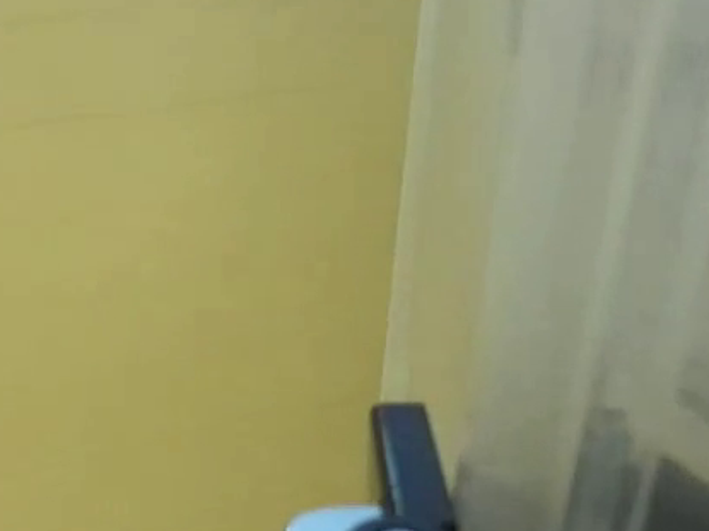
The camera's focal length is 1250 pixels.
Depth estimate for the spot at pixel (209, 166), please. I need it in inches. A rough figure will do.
41 inches.
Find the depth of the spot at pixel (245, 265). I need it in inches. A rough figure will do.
43 inches.
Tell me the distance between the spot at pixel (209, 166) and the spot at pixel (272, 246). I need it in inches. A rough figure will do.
4 inches.
